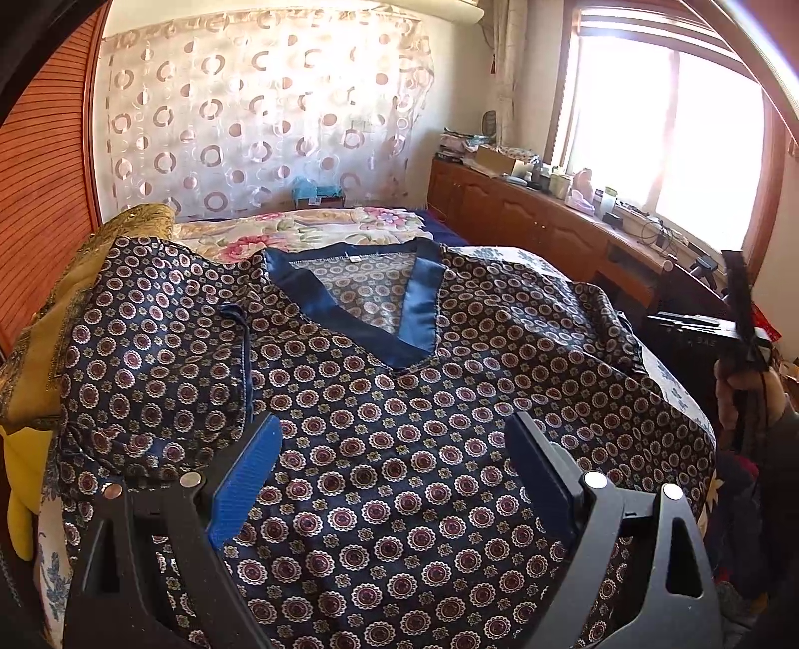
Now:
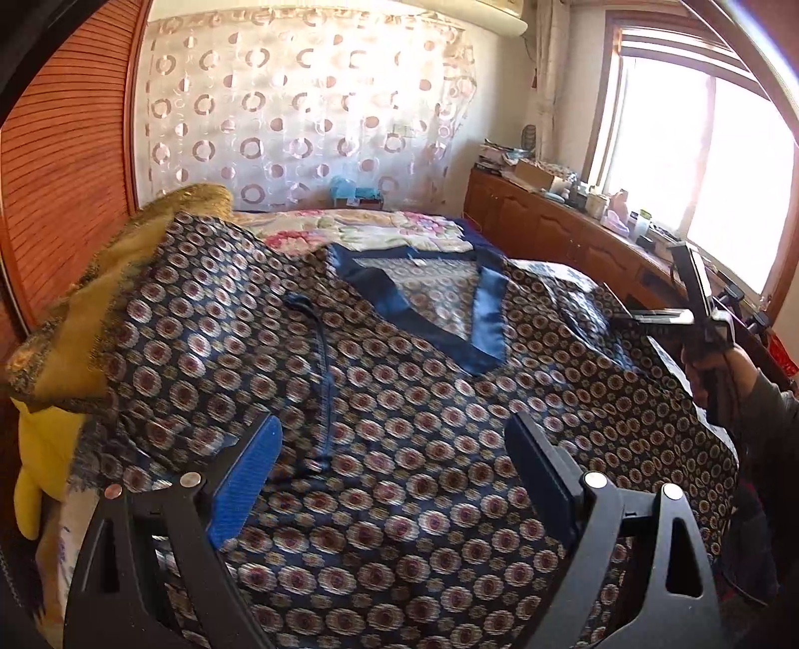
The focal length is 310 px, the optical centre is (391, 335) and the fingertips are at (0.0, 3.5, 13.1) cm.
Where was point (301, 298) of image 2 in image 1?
[232, 306]
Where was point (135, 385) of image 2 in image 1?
[80, 400]
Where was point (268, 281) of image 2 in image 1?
[204, 292]
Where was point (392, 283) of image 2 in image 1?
[320, 283]
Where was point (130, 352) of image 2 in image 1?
[75, 372]
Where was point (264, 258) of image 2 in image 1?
[201, 270]
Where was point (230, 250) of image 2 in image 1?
[166, 268]
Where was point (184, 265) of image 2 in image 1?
[119, 288]
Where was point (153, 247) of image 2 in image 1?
[96, 273]
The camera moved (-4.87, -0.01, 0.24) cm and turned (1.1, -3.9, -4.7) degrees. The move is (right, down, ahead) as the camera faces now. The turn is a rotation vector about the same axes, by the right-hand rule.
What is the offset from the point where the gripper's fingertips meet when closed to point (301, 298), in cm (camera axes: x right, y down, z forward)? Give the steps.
Same point in image 1: (232, 306)
Lens distortion: too large to triangulate
Estimated depth ≈ 27.7 cm
Right of the camera ≈ -8.4 cm
Down from the camera ≈ -3.4 cm
From the fingertips = (right, down, depth) - fingertips = (-8.4, -3.4, 27.7) - (0.0, 3.5, 13.1) = (-8.4, -6.9, 14.6) cm
Between the fingers? no
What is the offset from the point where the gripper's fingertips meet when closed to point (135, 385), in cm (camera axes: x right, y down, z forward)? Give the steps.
Same point in image 1: (80, 400)
Lens distortion: too large to triangulate
Estimated depth ≈ 12.2 cm
Right of the camera ≈ -13.9 cm
Down from the camera ≈ 2.7 cm
From the fingertips = (right, down, depth) - fingertips = (-13.9, 2.7, 12.2) - (0.0, 3.5, 13.1) = (-13.9, -0.8, -0.9) cm
Between the fingers? no
